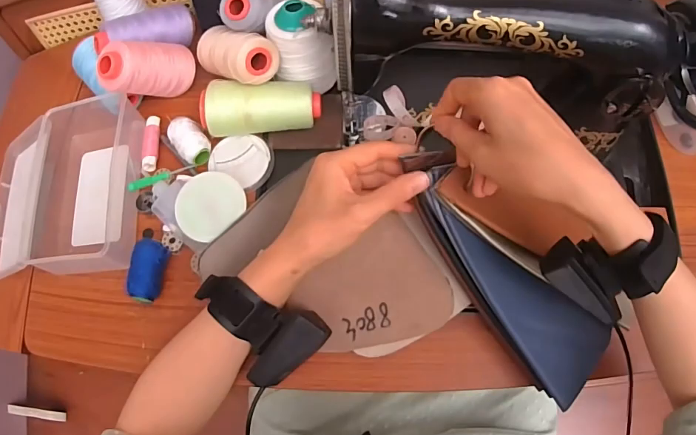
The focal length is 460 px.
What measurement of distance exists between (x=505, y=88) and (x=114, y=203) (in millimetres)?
362

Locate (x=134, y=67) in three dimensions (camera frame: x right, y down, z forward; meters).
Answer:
(-0.190, -0.135, 0.359)

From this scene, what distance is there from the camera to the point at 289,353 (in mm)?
324

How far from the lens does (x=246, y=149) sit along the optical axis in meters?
0.43

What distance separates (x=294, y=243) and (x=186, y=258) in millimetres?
130

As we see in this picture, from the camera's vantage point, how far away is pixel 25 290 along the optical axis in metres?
0.39

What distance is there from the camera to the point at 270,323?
0.33 meters

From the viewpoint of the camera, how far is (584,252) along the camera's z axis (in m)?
0.27

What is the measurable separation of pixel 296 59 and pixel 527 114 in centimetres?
23.1

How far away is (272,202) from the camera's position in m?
0.40

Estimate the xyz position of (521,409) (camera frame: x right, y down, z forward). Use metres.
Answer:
(0.238, 0.262, 0.551)

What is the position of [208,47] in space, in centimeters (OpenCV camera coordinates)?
(-13.7, -16.8, 41.3)

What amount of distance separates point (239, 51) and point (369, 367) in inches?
11.35

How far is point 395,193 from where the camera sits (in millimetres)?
315

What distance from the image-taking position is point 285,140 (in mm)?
437

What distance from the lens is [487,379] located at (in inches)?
13.83
